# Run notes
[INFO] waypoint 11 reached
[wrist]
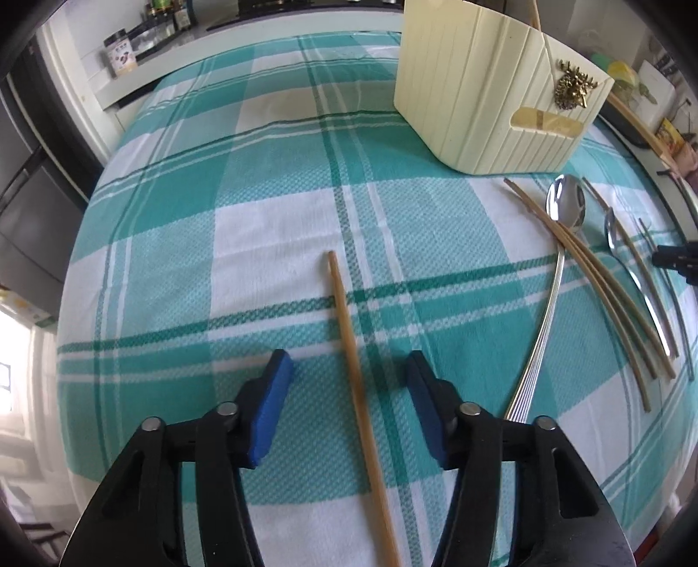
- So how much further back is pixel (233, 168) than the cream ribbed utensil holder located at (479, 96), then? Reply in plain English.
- With the cream ribbed utensil holder located at (479, 96) set to zero depth, pixel (233, 168) sits at 2.4 inches.
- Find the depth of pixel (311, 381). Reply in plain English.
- The image puts pixel (311, 381) at a depth of 4.6 inches.
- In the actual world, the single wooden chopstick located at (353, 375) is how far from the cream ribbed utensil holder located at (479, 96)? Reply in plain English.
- In the real scene, the single wooden chopstick located at (353, 375) and the cream ribbed utensil holder located at (479, 96) are separated by 6.8 inches, point to point.
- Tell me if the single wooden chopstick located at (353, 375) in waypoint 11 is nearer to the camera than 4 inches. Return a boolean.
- False
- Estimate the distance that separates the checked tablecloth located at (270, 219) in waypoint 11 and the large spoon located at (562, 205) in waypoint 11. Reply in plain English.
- The distance from the checked tablecloth located at (270, 219) in waypoint 11 to the large spoon located at (562, 205) in waypoint 11 is 8.5 inches.
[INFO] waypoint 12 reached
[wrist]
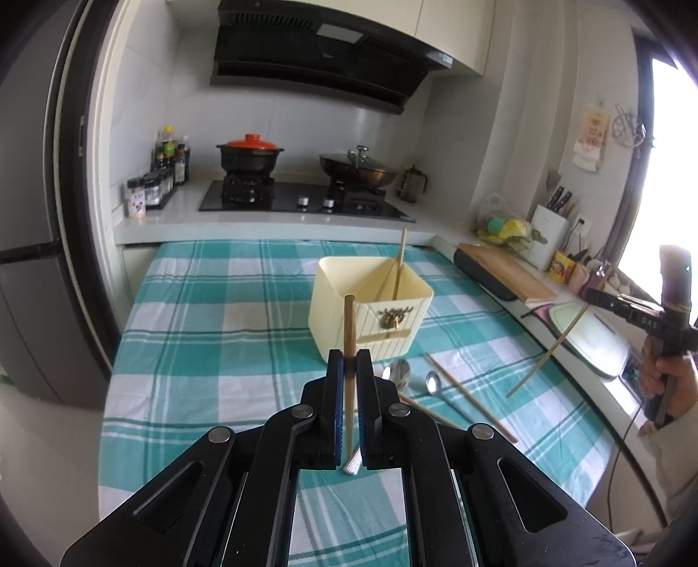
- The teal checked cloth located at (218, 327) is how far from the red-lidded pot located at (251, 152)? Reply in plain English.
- The distance separating the red-lidded pot located at (251, 152) and the teal checked cloth located at (218, 327) is roughly 24.2 inches.
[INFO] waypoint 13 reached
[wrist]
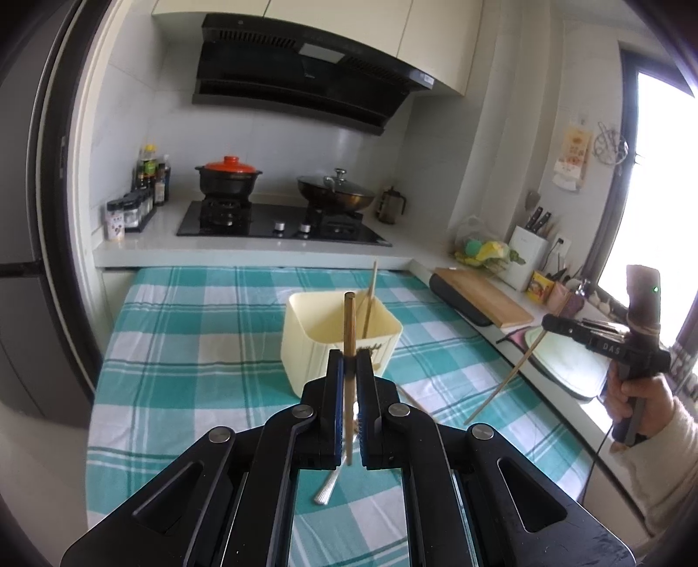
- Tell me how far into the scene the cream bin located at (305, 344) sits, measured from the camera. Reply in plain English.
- Looking through the camera, the cream bin located at (305, 344) is about 13.7 inches away.
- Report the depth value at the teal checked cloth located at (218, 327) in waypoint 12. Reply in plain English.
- Seen from the camera, the teal checked cloth located at (218, 327) in waypoint 12 lies at a depth of 16.4 inches.
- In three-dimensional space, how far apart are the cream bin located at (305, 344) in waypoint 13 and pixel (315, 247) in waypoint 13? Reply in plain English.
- A string stretched from the cream bin located at (305, 344) in waypoint 13 to pixel (315, 247) in waypoint 13 would measure 20.0 inches.
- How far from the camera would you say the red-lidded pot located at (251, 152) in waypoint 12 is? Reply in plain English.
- The red-lidded pot located at (251, 152) in waypoint 12 is at a depth of 29.7 inches.
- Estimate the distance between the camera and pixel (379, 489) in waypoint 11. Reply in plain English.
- The image puts pixel (379, 489) in waypoint 11 at a depth of 3.8 inches.
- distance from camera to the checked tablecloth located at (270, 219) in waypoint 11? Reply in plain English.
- The checked tablecloth located at (270, 219) in waypoint 11 sits 6.1 inches from the camera.
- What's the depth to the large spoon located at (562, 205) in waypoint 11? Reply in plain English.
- The large spoon located at (562, 205) in waypoint 11 lies at roughly 6.0 inches from the camera.
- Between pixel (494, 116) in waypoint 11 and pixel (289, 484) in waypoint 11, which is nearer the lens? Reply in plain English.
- From the camera's viewpoint, the closer of pixel (289, 484) in waypoint 11 and pixel (494, 116) in waypoint 11 is pixel (289, 484) in waypoint 11.
